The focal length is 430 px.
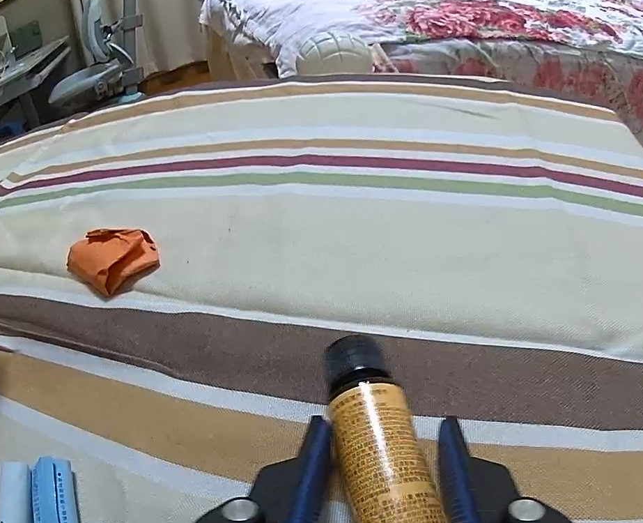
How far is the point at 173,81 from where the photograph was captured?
256.8 centimetres

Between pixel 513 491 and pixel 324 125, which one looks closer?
pixel 513 491

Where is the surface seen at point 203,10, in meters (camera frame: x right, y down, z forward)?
(-0.564, -1.133, 1.649)

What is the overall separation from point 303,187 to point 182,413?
0.132m

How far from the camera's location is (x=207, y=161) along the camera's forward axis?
0.267 meters

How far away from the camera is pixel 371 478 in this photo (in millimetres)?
95

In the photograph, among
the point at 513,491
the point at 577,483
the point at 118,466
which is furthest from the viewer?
the point at 118,466

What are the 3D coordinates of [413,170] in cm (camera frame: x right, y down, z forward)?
(4.9, -5.0, 22.8)

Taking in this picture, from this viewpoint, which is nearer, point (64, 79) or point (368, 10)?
point (368, 10)

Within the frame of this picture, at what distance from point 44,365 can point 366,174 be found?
0.617 ft

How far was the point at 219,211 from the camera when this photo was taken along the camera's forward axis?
0.222 metres

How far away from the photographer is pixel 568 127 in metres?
0.255

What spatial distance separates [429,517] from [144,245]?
0.578ft

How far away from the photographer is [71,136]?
0.370 meters

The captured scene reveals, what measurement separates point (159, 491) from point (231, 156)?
7.95 inches

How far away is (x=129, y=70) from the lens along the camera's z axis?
195.5 cm

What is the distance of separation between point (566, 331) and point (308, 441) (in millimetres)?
104

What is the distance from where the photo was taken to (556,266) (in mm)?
164

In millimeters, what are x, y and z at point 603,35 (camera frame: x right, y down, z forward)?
(502, -458, 603)

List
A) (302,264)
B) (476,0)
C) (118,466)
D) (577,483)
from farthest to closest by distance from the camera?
(476,0) > (302,264) > (118,466) > (577,483)

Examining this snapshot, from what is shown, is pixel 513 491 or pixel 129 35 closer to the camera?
pixel 513 491

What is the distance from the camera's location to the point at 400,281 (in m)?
0.169

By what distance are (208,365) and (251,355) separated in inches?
0.67
